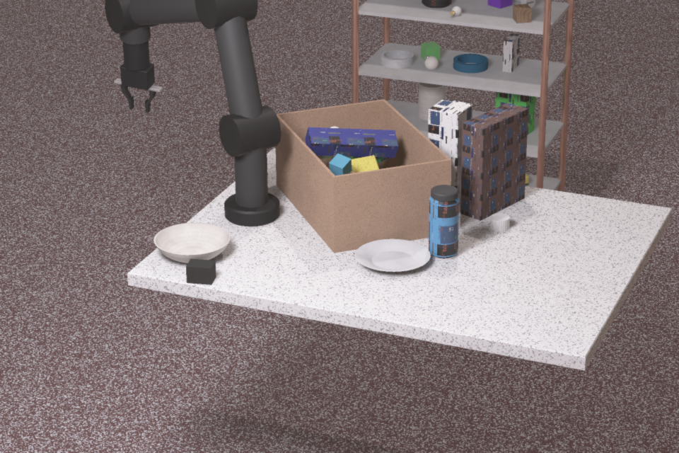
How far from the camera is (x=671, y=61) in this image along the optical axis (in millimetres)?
6704

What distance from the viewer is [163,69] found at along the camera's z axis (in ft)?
21.838

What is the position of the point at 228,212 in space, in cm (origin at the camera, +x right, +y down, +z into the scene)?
(-23.8, -2.9, 379.0)

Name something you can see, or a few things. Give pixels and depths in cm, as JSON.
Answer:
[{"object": "bowl", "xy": [192, 241], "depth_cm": 369.4}, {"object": "box", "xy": [352, 142], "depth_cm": 381.4}]

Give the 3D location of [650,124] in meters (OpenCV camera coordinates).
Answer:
(1.073, -0.353, 6.121)

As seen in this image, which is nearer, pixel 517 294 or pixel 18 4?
pixel 517 294

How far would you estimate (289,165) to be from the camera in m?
3.863

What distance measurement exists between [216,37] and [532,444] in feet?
4.193

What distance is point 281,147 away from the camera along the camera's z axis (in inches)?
153.48

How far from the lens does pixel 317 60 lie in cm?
674.1

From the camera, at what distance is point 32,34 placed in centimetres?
704.4

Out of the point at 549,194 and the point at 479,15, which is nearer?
the point at 549,194

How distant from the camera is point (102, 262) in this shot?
202.58 inches

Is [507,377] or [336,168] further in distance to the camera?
[507,377]

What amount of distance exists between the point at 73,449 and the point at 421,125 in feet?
4.908

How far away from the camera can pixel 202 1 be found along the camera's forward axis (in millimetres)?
3680

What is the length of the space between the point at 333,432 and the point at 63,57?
115.79 inches

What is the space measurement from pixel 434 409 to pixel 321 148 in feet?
2.915
